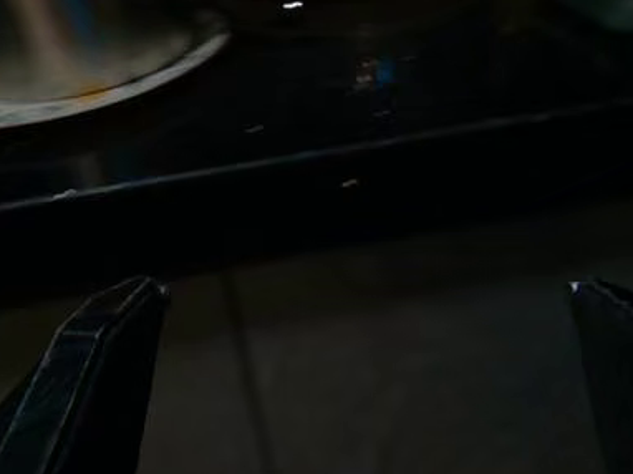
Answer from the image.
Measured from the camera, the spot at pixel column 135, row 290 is 10cm away.
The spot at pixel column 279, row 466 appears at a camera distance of 41cm.
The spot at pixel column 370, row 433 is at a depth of 40cm.
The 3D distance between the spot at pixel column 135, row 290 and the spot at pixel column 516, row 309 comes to 28cm.
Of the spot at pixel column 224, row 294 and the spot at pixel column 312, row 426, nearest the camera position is the spot at pixel column 224, row 294.
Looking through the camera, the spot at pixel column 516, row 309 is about 35cm away.
